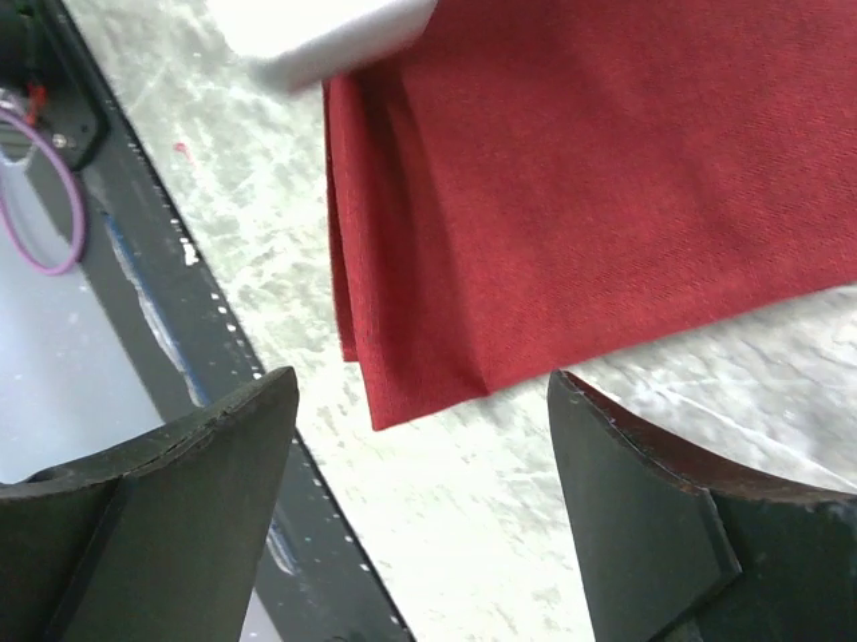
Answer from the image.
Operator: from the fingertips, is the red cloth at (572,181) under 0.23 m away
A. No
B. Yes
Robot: B
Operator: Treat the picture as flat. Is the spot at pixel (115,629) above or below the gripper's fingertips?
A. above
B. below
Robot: B
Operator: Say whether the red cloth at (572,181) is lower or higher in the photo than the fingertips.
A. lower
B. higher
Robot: B
